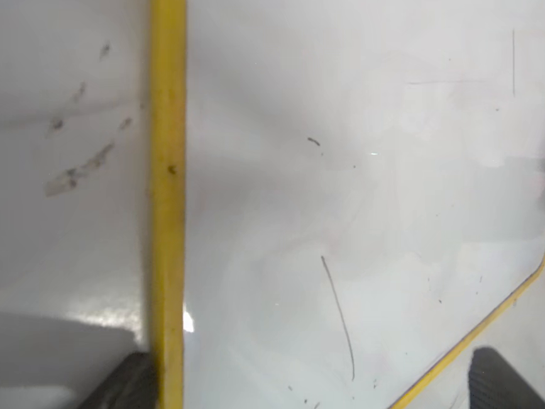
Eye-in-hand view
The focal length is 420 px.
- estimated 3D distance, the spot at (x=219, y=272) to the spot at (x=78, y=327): 3.2 centimetres
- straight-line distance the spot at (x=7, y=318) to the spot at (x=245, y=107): 5.9 centimetres
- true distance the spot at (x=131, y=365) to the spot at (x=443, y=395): 19.3 centimetres
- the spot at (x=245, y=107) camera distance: 9.9 centimetres
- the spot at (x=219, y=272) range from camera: 11.0 centimetres
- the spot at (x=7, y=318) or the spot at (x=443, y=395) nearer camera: the spot at (x=7, y=318)
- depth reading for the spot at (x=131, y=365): 9.7 centimetres
